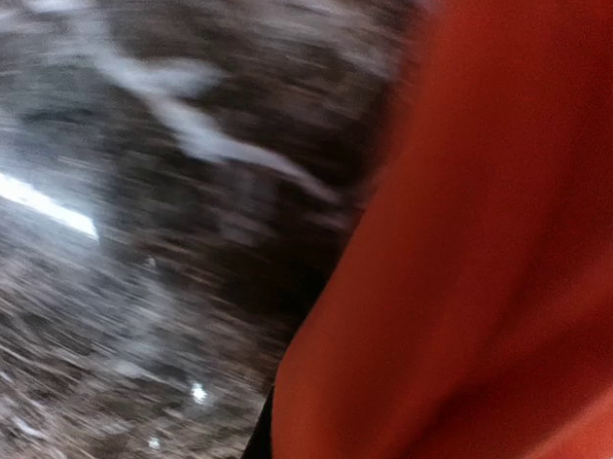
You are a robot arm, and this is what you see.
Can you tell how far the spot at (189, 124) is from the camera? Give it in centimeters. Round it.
The distance between the lens and the spot at (189, 124) is 6 cm.
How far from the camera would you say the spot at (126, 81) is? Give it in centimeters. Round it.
The spot at (126, 81) has a depth from the camera of 5 cm.
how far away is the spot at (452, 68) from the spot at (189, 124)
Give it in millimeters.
Measured in 3D, the distance from the spot at (189, 124) to the spot at (452, 68) is 60 mm.
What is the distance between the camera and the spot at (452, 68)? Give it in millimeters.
The camera sees the spot at (452, 68) at a depth of 66 mm.
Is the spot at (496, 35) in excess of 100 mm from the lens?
No.
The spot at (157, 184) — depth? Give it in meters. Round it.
The depth of the spot at (157, 184) is 0.07 m.
